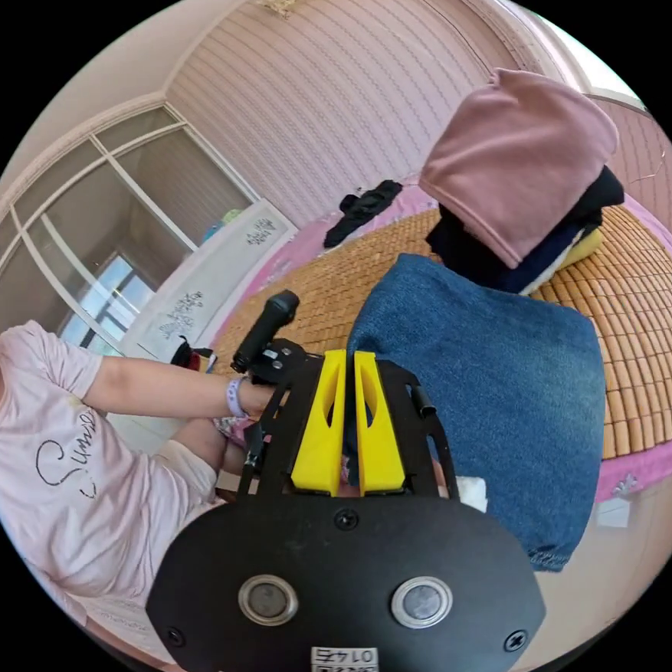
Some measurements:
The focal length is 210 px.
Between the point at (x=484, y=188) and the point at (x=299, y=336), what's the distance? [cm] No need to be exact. Looks like 60 cm.
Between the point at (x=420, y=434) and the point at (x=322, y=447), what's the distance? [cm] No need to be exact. Looks like 3 cm.
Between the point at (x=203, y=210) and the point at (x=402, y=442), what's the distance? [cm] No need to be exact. Looks like 297 cm.
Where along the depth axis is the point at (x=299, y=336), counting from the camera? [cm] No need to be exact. Roughly 68 cm from the viewpoint.
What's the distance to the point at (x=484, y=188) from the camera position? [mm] I'd estimate 202 mm.
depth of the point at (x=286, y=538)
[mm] I'd estimate 37 mm.
